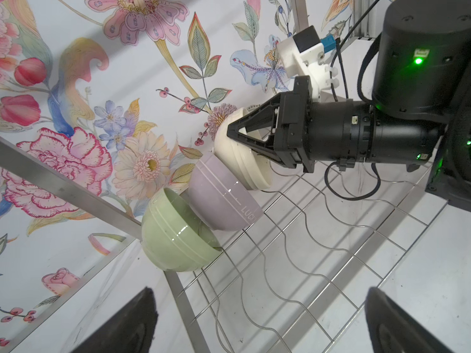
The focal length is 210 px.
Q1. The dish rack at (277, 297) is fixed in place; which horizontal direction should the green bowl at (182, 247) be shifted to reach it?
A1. Right.

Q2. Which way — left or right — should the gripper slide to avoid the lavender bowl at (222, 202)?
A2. Right.

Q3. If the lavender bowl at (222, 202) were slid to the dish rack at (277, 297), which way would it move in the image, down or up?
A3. Down.

